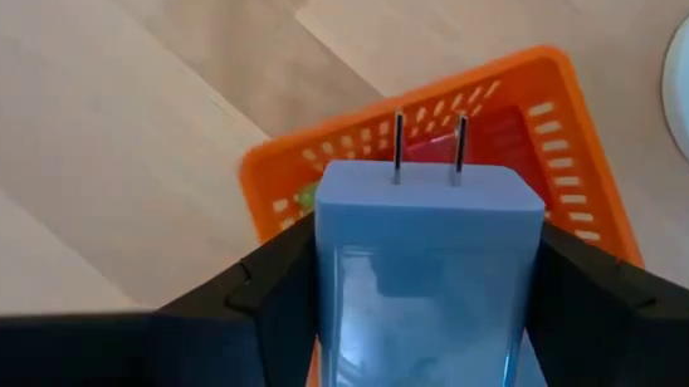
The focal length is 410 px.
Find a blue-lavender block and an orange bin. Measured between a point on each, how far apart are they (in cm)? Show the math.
Blue-lavender block: pixel (426, 243), depth ≈ 7.9 cm
Orange bin: pixel (518, 96), depth ≈ 15.1 cm
Gap in the image plane ≈ 5.8 cm
Depth gap = 15.1 − 7.9 = 7.2 cm
Total distance = √(gap in the image plane² + depth gap²) = √(5.8² + 7.2²) = 9.2 cm
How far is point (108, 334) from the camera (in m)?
0.035
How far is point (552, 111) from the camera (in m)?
0.142
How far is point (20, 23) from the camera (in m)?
0.179
